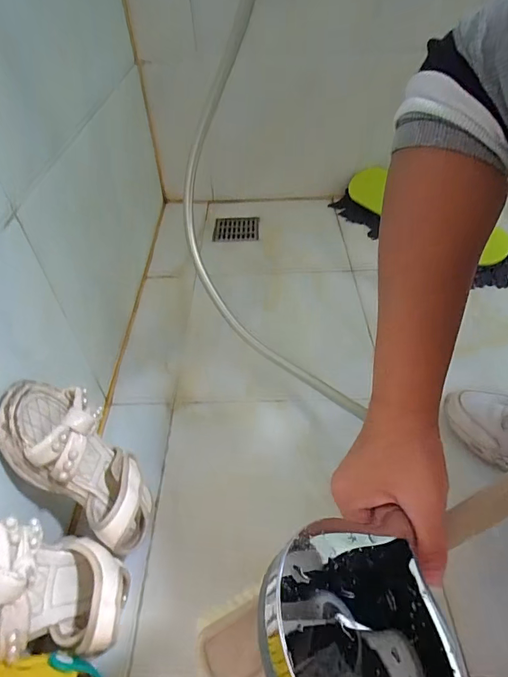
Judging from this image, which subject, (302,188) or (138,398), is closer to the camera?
(138,398)

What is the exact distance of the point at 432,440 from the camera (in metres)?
0.245

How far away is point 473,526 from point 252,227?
2.489 feet

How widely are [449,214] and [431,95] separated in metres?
0.067

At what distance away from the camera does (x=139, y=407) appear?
575 millimetres

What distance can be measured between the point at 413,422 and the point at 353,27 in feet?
1.640

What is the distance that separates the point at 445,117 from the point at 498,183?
0.051m

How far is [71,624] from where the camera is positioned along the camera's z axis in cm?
34.6

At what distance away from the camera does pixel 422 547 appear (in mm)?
238

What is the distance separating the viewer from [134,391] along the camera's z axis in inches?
23.13

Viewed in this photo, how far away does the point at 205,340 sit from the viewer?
0.628m

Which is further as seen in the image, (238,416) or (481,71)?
(238,416)

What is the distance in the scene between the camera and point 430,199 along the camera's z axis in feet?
0.790

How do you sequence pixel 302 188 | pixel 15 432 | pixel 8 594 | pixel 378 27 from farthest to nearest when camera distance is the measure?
1. pixel 302 188
2. pixel 378 27
3. pixel 15 432
4. pixel 8 594

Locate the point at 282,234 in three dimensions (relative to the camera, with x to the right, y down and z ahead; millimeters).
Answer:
(62, -230, 902)

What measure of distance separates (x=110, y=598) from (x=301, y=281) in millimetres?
588

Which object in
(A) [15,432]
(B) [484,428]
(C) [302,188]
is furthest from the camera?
(C) [302,188]

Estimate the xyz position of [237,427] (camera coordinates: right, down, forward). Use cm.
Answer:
(-2.2, 12.0, 55.2)

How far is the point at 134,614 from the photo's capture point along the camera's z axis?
39.9 centimetres

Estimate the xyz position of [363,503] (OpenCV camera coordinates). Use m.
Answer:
(0.068, 0.102, 0.254)

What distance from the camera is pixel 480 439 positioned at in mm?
489

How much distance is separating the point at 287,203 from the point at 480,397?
0.658m
